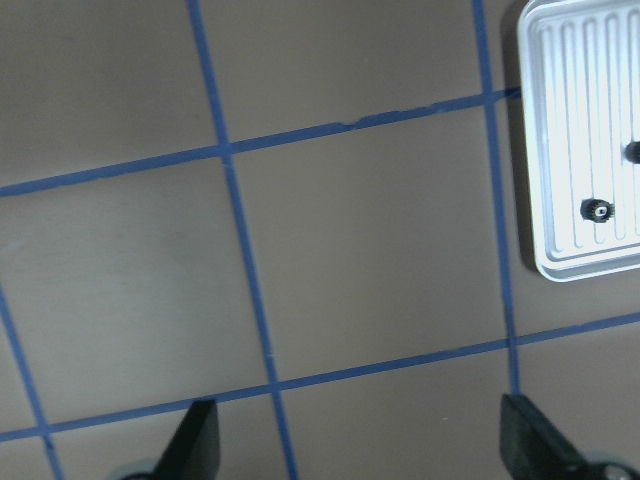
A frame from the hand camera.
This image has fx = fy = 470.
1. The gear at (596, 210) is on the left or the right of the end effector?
right
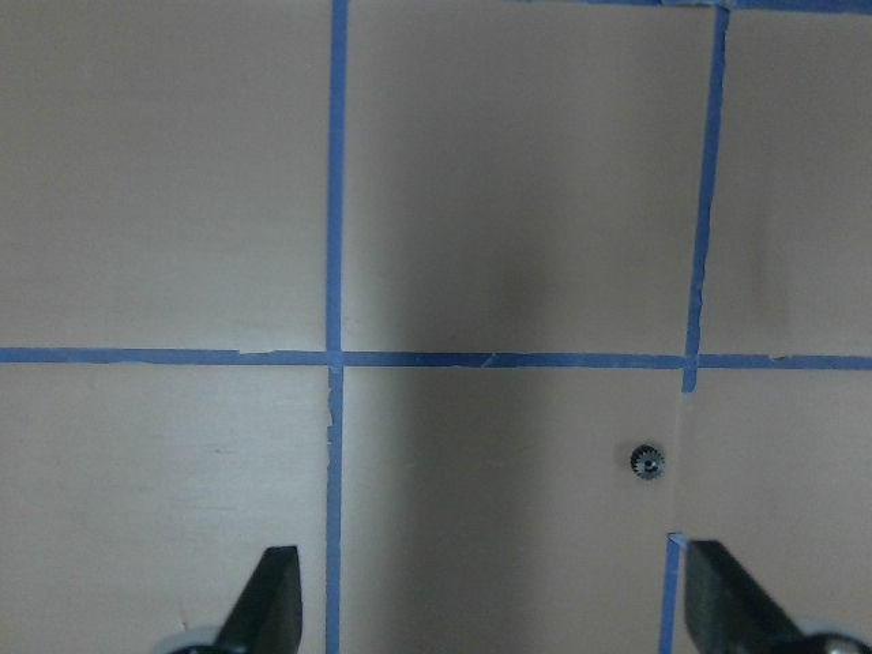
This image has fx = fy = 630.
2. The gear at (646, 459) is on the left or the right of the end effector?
right
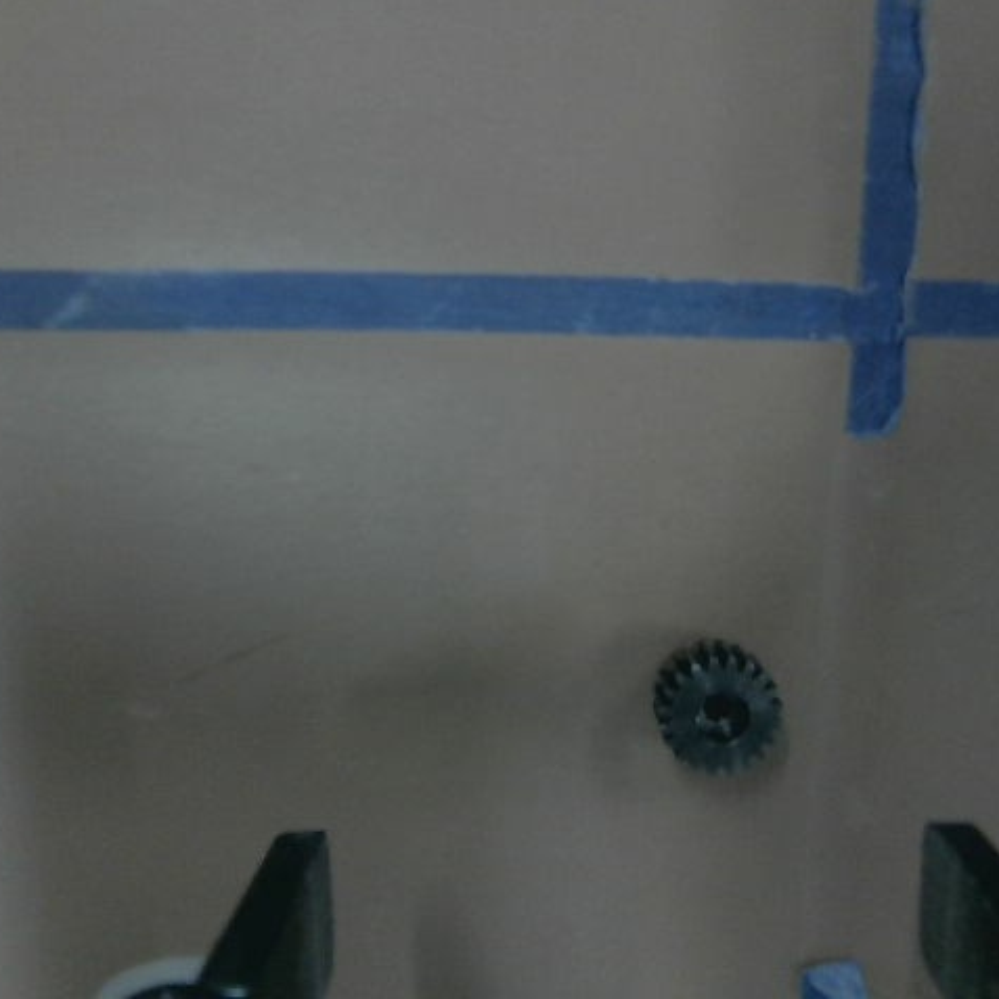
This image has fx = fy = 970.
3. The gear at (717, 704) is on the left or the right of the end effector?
right
